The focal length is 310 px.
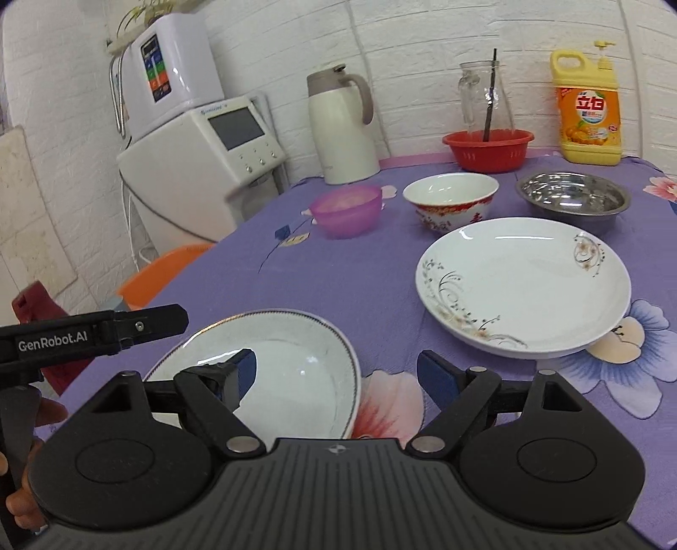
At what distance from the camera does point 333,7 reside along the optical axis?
54.5 centimetres

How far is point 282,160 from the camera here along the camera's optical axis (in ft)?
2.586

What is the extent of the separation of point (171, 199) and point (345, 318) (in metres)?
0.694

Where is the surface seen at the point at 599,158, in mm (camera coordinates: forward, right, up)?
(428, 509, 229)

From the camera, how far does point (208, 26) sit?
646 millimetres

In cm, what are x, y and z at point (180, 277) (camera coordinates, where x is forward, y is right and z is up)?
(44.8, -24.7, -0.2)

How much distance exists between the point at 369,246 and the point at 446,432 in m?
0.320

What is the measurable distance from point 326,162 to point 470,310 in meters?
0.526

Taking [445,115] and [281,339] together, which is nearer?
[281,339]

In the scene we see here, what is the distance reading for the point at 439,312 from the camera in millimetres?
211

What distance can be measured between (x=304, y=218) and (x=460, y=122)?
429mm

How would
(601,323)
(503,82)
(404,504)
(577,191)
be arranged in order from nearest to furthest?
(404,504)
(601,323)
(577,191)
(503,82)

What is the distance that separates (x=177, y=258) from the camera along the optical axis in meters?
0.809

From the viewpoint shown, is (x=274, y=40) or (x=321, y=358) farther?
(x=274, y=40)

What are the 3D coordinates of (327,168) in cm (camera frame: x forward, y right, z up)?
(66.3, -2.6, 23.5)

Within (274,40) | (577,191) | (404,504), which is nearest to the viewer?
(404,504)

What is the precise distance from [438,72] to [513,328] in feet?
2.026

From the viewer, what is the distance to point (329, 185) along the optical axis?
0.672 m

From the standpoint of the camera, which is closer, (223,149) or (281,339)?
(281,339)

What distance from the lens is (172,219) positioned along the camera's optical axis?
2.562 feet

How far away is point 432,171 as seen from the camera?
0.590 metres

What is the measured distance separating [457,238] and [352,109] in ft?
1.449

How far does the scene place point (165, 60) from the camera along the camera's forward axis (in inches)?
21.01
